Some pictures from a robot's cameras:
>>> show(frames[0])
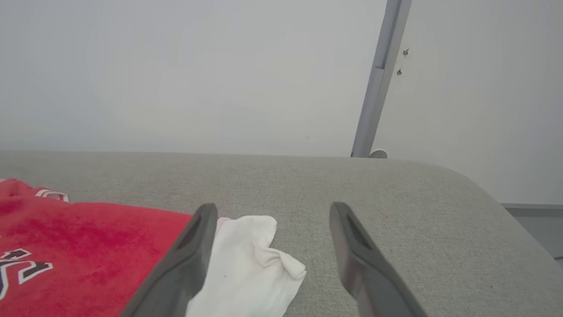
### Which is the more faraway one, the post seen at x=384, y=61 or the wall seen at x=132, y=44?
the post

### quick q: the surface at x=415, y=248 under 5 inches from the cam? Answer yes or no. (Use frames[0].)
no

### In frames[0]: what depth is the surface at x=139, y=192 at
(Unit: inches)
~12.4 inches

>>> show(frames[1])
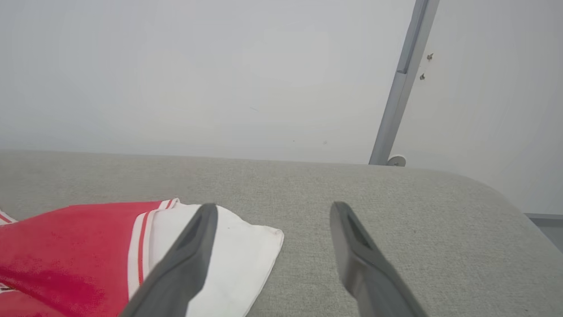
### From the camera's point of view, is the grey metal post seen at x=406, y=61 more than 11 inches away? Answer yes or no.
yes

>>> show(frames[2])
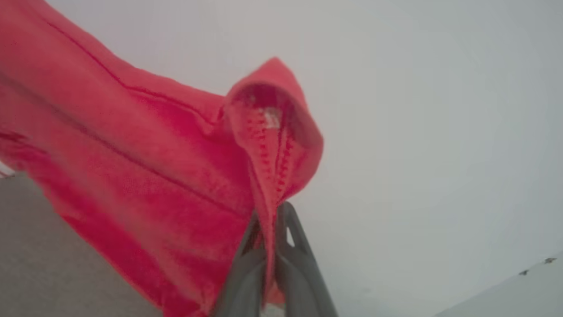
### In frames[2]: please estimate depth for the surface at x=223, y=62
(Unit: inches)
~11.0 inches

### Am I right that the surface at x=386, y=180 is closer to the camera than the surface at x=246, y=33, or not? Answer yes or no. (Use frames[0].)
yes

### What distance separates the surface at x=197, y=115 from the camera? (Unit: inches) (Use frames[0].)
~21.7 inches

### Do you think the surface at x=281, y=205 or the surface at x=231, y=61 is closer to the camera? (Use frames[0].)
the surface at x=281, y=205

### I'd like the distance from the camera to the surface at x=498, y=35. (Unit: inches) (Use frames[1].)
~21.5 inches

